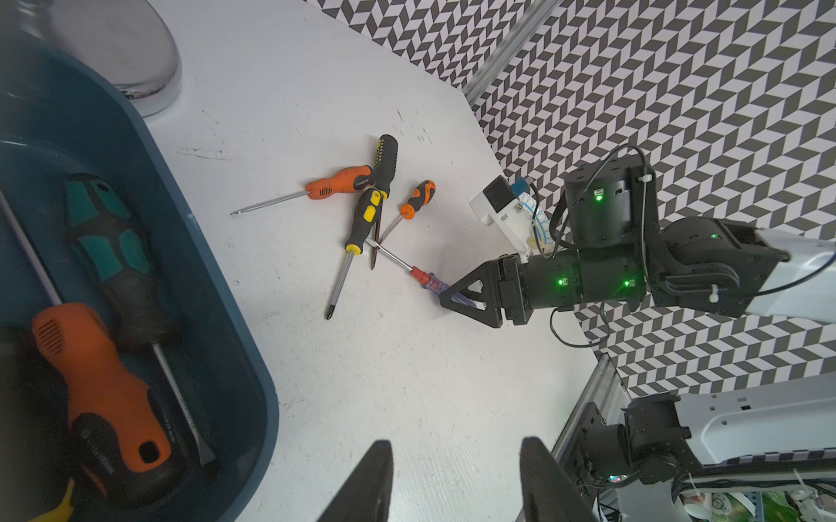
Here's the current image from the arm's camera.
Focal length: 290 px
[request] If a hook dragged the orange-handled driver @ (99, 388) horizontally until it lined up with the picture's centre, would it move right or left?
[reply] Right.
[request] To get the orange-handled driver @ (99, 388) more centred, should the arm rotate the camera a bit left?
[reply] Yes.
